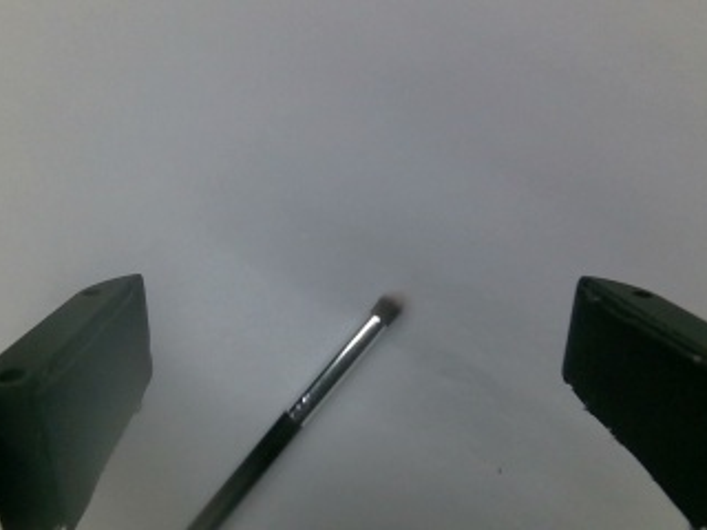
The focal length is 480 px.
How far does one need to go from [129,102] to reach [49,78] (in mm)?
38

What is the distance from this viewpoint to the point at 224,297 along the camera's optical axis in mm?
165

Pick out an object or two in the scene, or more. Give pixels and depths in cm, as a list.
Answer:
- makeup brush [310,403]: 15.6 cm

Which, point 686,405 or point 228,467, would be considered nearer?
point 686,405

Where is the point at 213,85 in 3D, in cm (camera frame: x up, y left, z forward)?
(7.1, 5.6, 18.5)

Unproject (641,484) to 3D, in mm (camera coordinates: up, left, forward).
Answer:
(-65, -85, 149)

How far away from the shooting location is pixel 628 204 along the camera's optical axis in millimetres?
171

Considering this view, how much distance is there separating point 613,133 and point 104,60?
0.649 ft

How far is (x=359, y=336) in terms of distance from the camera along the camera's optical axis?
6.35 inches

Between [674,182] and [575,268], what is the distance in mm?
47

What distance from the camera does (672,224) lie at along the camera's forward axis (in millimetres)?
169

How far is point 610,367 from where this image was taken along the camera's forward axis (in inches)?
3.44

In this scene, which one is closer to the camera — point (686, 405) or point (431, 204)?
point (686, 405)

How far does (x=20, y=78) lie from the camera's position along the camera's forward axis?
0.188 metres

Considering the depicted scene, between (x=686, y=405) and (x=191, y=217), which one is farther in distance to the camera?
(x=191, y=217)

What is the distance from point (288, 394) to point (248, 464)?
25 mm

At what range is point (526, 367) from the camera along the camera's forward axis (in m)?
0.158

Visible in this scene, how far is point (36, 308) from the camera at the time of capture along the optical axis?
16.5 cm
